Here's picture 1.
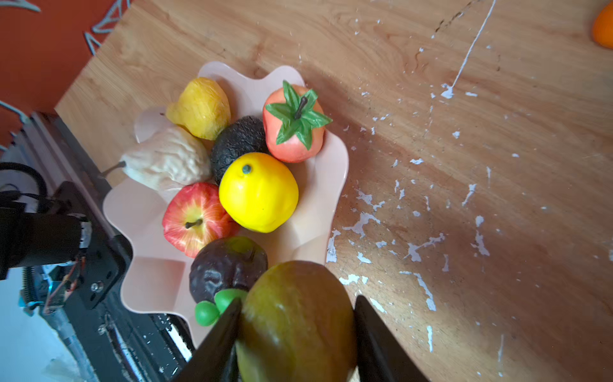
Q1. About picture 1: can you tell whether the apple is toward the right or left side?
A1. left

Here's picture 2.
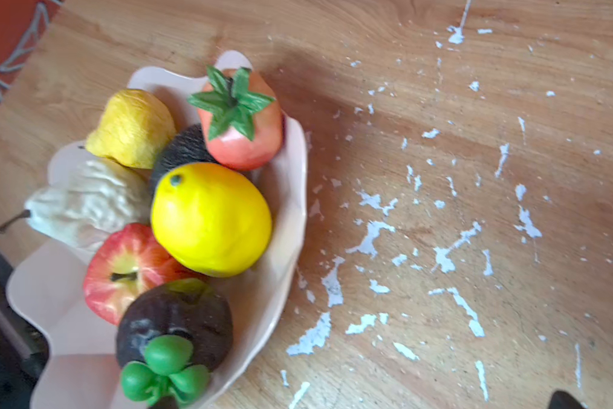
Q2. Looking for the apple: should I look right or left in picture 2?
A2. left

